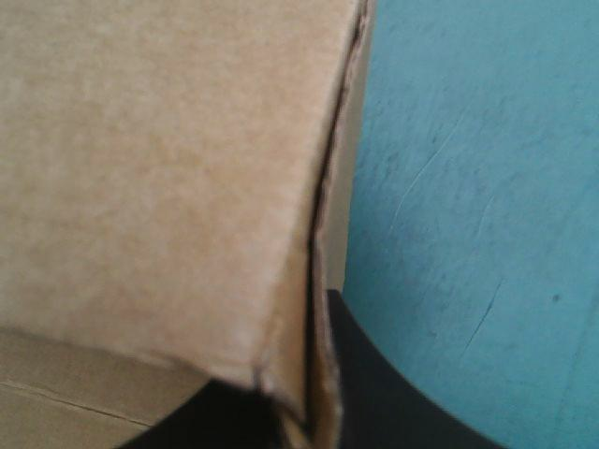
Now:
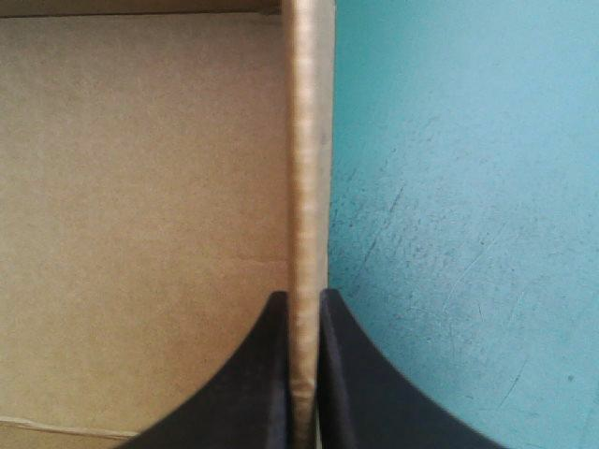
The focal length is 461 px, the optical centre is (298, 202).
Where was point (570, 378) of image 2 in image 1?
[556, 298]
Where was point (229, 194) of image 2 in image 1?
out of view
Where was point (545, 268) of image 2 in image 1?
[520, 163]
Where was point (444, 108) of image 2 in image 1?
out of view
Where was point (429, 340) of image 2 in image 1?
[378, 272]
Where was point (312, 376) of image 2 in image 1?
moved
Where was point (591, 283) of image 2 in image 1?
[580, 175]
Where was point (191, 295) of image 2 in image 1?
out of view
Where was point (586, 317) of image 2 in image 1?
[573, 220]
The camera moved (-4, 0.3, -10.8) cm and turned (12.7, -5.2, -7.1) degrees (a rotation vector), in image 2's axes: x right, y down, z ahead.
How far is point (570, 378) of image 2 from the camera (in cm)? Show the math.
Same point in image 1: (556, 298)
Lens distortion: small
Corrected for the turn = (556, 298) rotated by (-12.7, 5.2, 7.1) degrees = (617, 461)
Shift in y = 461 - 378 = 83 px
Pixels from centre = 461 - 202 = 259 px
Depth = (focal length · move down - pixels from centre · move ahead) / shift = (461 · 0.3 - 259 · (-10.8)) / 83 = (138.3 - (-2797.2)) / 83 = 2935.5 / 83 = 35.4 cm
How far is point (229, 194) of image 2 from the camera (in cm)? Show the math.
Same point in image 1: out of view, so can't triangulate
Depth ≈ 18.7 cm
